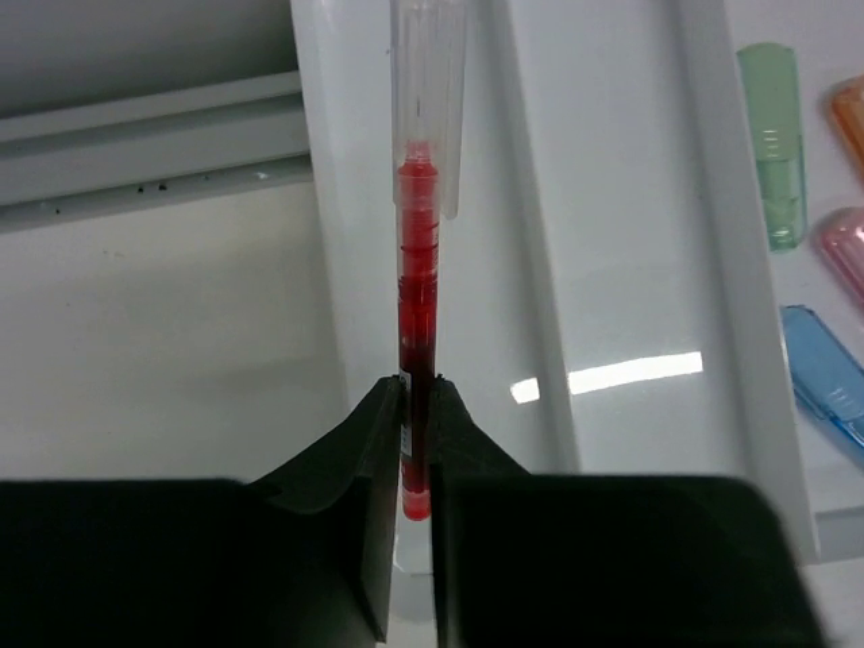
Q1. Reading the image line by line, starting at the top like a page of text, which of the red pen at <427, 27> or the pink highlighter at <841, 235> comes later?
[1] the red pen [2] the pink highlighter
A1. [2]

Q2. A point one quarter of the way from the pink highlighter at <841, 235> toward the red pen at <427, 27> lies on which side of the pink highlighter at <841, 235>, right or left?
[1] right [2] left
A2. [2]

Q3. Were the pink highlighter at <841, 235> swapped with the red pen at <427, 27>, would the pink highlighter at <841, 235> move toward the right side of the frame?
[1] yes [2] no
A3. [2]

